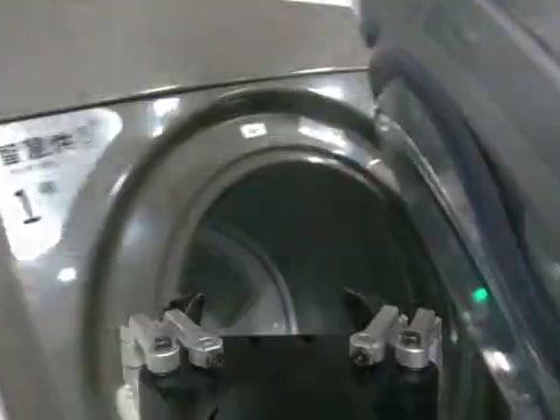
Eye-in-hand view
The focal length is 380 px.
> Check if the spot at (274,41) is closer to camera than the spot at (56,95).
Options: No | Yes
No
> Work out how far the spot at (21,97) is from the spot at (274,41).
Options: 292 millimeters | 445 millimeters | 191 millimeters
292 millimeters
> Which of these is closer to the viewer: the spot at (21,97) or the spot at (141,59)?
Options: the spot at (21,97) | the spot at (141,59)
the spot at (21,97)
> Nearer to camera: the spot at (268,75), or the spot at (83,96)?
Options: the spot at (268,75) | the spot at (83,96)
the spot at (83,96)
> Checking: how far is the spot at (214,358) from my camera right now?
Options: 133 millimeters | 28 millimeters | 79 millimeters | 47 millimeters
133 millimeters
